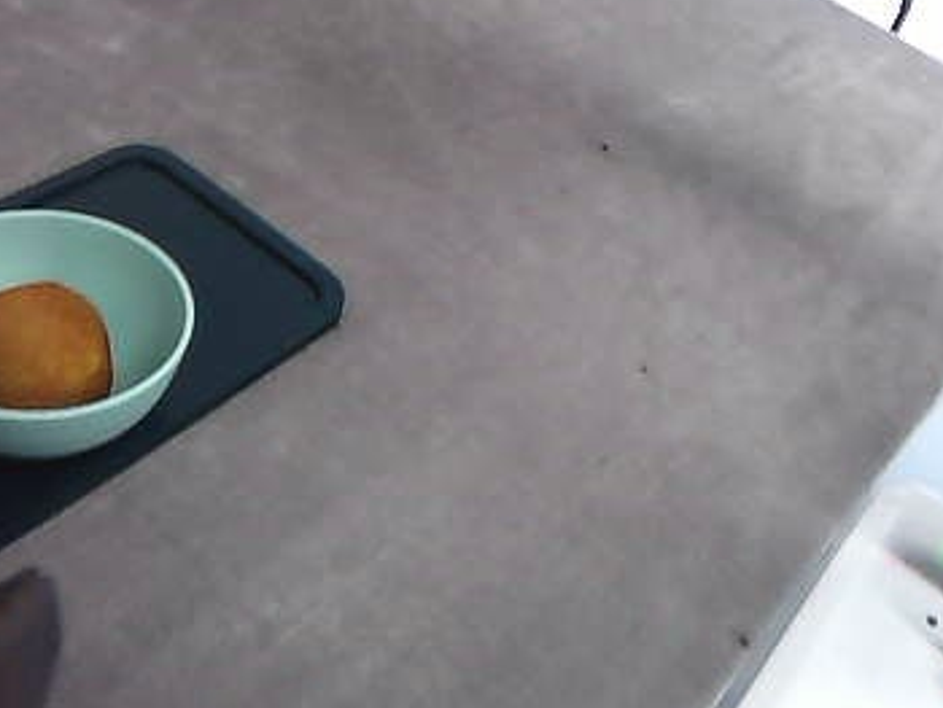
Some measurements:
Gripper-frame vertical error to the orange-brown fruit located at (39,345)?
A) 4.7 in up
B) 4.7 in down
B) 4.7 in down
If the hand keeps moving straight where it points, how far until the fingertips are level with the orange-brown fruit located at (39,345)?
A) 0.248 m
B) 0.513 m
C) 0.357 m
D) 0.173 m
C) 0.357 m
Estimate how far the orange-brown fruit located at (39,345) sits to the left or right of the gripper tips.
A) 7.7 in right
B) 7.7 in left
B) 7.7 in left
